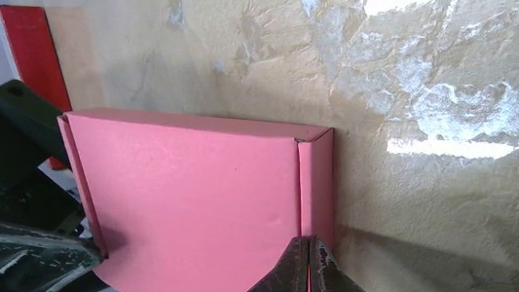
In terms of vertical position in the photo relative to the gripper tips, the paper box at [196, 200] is further up.
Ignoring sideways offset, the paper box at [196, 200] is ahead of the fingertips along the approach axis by 0.022 m.
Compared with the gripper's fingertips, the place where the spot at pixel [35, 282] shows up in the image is lower.
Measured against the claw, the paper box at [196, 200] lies left.
